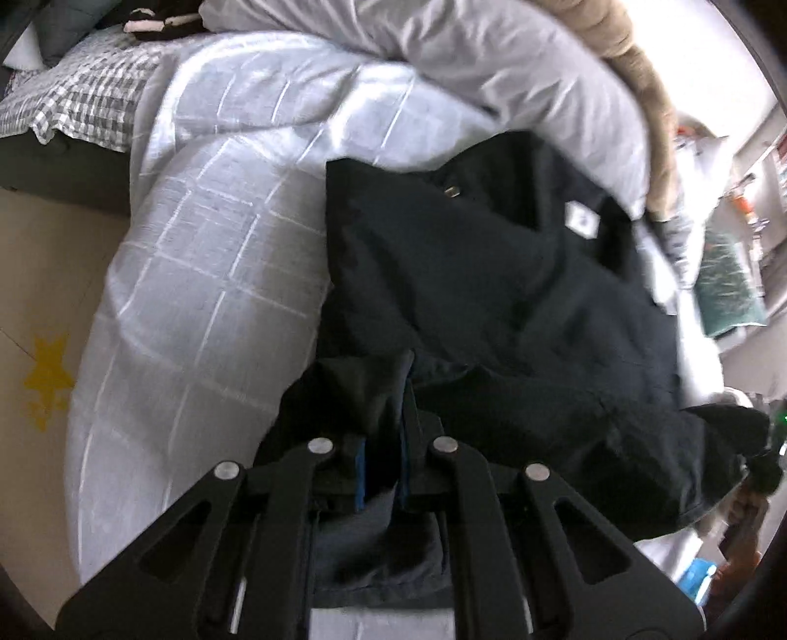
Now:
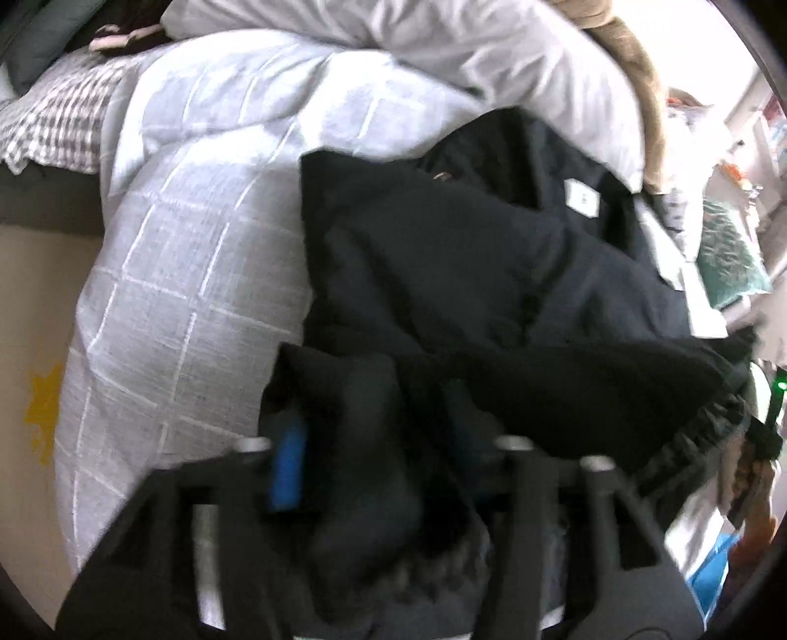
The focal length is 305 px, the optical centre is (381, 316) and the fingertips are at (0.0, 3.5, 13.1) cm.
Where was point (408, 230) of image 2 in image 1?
[418, 240]
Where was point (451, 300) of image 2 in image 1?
[450, 305]
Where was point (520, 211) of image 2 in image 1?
[519, 229]
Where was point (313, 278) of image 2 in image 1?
[331, 272]
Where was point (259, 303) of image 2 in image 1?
[282, 288]
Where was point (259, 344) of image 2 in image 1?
[279, 323]
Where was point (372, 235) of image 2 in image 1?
[386, 239]
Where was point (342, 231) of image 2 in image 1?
[360, 233]
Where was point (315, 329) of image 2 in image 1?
[329, 315]
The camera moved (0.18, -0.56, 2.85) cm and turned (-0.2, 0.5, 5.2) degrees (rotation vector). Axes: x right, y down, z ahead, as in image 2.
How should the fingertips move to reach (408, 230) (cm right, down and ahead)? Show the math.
Match in image 1: (418, 240)
Lens distortion: small
Without the rotation = (418, 240) rotated by (0.2, -0.5, -5.2) degrees = (408, 236)
Shift in y = 236 - 230 = 6 px, too small to triangulate
Depth by eye ≈ 18.5 cm
Right of the camera ≈ 1.7 cm
Down from the camera ≈ -5.4 cm
Offset = (right, down, depth) - fingertips = (1.7, -5.4, 18.5) - (0.0, 3.5, 13.1) = (1.7, -8.9, 5.4) cm
Between the fingers? no
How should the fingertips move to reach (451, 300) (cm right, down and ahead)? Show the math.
Match in image 1: (450, 305)
Lens distortion: small
Without the rotation = (450, 305) rotated by (0.2, -0.5, -5.2) degrees = (446, 298)
Shift in x = 446 - 451 = -5 px, too small to triangulate
Depth by eye ≈ 17.9 cm
Right of the camera = (x - centre x) · depth / focal length = (451 - 381) · 17.9 / 305 = 4.1 cm
Down from the camera = (y - centre y) · depth / focal length = (300 - 316) · 17.9 / 305 = -0.9 cm
Offset = (right, down, depth) - fingertips = (4.1, -0.9, 17.9) - (0.0, 3.5, 13.1) = (4.1, -4.4, 4.8) cm
Between the fingers? no
